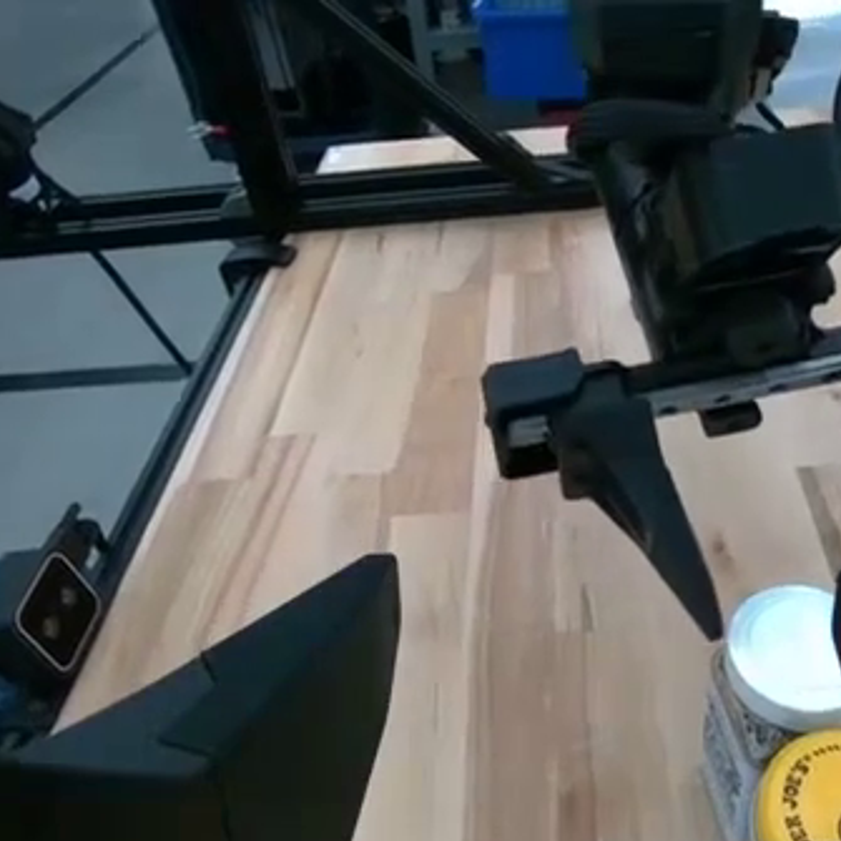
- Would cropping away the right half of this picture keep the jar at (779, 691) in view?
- no
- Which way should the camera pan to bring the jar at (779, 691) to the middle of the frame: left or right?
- right
